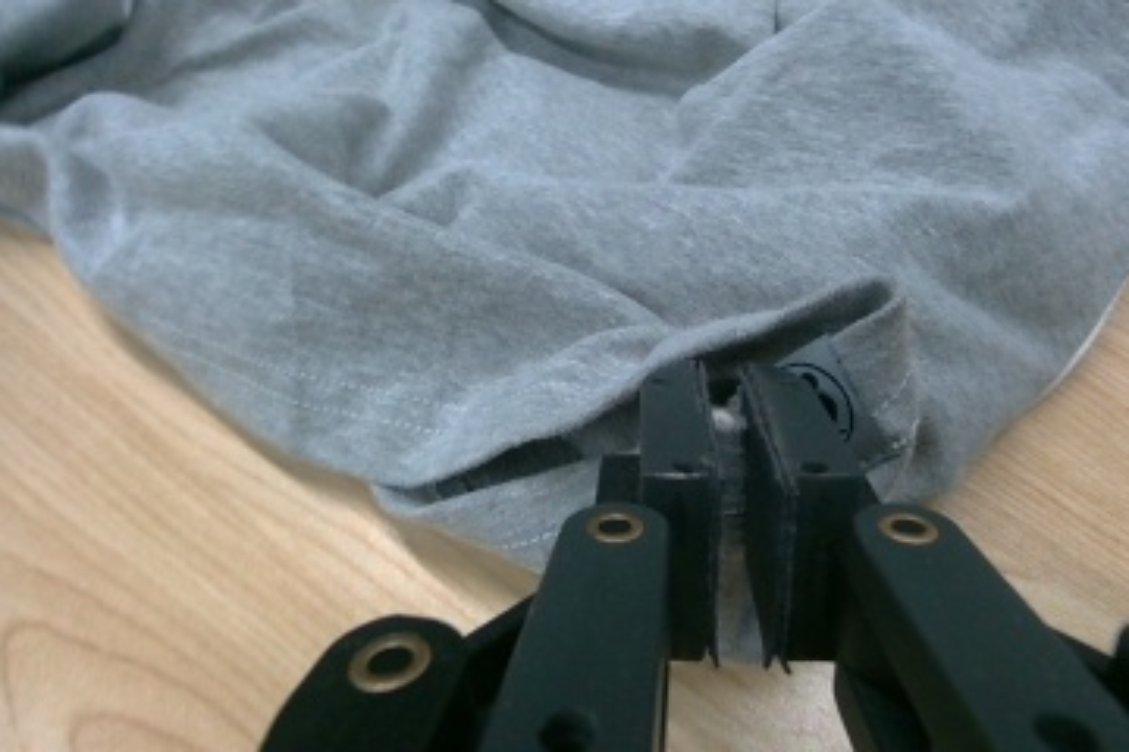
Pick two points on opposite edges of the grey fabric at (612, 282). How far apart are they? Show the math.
Actual size ≈ 26.0 cm
Opposite edges: (86, 282), (1121, 282)
Apparent size = 1121 - 86 = 1035 px
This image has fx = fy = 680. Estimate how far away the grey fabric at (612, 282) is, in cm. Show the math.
Distance = focal length * actual size / apparent size = 680 * 26.0 / 1035 = 17.1 cm
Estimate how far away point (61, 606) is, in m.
0.143
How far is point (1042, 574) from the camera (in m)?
0.141
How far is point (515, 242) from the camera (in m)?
0.174
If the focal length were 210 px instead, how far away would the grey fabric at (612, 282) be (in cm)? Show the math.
Distance = focal length * actual size / apparent size = 210 * 26.0 / 1035 = 5.3 cm
